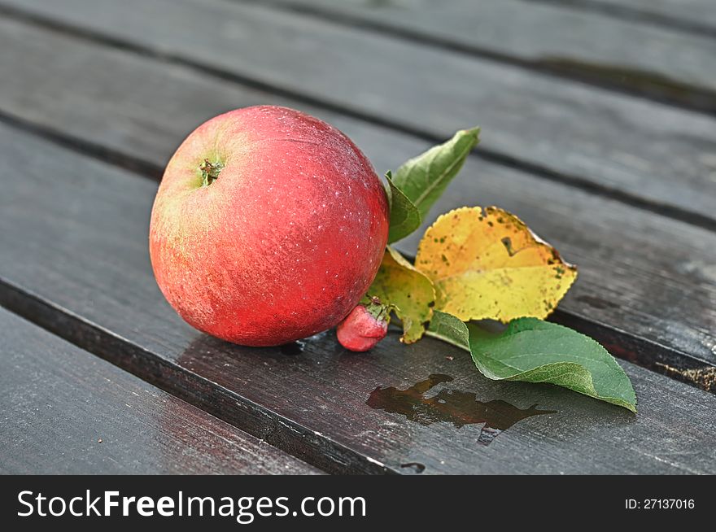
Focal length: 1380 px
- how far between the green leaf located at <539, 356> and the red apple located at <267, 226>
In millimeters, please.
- 94 mm
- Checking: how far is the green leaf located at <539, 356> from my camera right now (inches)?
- 16.5 in
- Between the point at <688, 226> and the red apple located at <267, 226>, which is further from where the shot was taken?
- the point at <688, 226>
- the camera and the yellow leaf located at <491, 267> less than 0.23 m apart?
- no
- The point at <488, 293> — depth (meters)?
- 0.437 m
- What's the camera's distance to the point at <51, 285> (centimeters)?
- 47.4 cm
